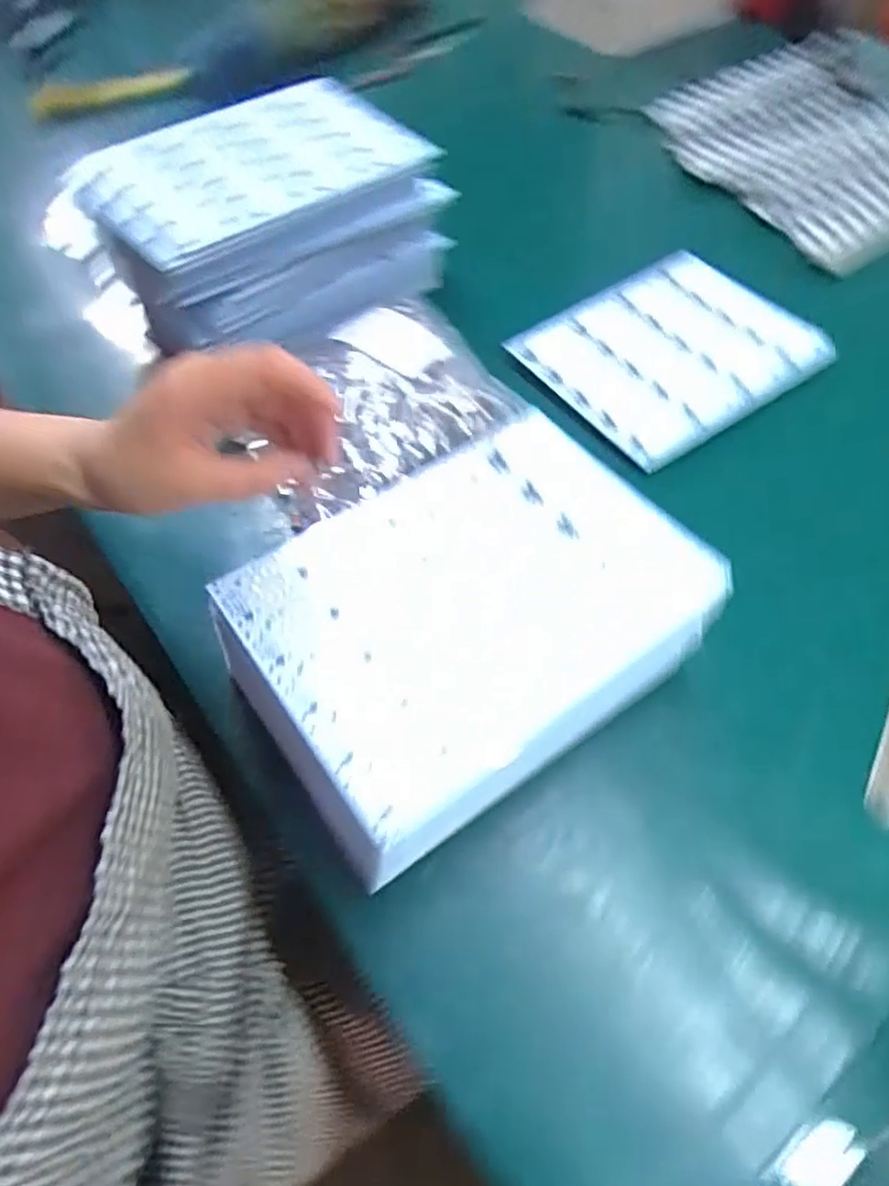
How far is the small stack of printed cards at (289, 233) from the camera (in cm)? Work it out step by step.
Opposite edges: (119, 274), (442, 155)
True size ≈ 29.4 cm
Size in pixels = √((442 − 119)² + (274 − 155)²) = 344 px
Focal length ≈ 720 px
Distance from the camera = focal length × true size ÷ size in pixels = 720 × 29.4 ÷ 344 = 61.5 cm
